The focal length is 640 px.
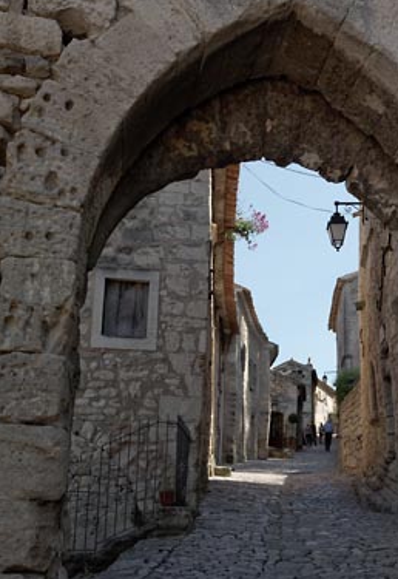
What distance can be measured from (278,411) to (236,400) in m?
12.6

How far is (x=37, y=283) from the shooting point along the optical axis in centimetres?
283

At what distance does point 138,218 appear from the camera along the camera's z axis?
9.26 meters

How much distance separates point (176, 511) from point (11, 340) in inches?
203

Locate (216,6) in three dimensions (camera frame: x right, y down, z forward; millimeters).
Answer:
(95, -1349, 3267)

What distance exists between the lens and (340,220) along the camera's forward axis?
7497mm

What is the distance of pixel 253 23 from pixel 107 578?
4293 millimetres

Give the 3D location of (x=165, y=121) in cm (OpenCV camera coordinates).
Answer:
(-17, -91, 366)

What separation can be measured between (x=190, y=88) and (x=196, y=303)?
538 centimetres

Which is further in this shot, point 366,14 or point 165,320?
point 165,320

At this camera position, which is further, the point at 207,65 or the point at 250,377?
the point at 250,377

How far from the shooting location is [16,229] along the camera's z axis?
2.89 m

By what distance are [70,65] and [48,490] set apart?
6.30 feet

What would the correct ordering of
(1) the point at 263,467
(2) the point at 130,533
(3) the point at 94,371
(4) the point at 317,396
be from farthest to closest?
(4) the point at 317,396 > (1) the point at 263,467 > (3) the point at 94,371 > (2) the point at 130,533

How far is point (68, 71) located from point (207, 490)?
25.2ft

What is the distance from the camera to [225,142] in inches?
153

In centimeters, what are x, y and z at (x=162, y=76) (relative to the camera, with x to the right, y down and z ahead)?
(-16, -100, 320)

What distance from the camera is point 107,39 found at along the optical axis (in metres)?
3.18

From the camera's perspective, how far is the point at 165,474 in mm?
7945

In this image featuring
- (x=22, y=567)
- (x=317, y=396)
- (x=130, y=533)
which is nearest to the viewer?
(x=22, y=567)

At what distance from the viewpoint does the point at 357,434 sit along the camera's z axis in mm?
12326

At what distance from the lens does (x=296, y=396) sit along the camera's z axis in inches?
1073

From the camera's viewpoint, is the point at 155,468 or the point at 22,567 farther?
the point at 155,468
